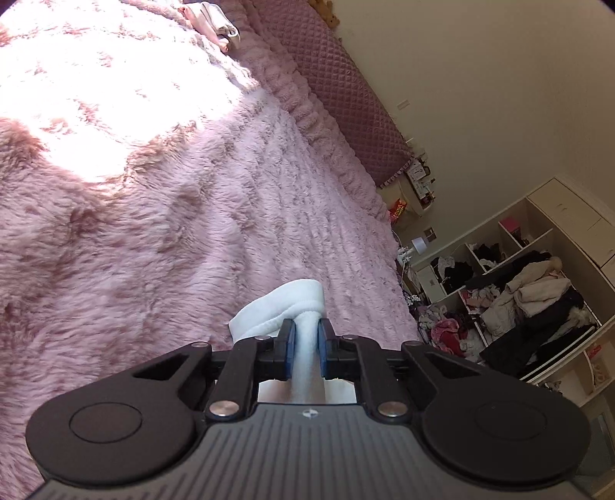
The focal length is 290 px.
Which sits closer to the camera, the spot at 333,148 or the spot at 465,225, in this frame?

the spot at 333,148

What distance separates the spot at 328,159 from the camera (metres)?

1.45 m

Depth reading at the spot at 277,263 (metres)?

0.35 m

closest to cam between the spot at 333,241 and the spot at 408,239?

the spot at 333,241

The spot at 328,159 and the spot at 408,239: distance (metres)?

1.55 m

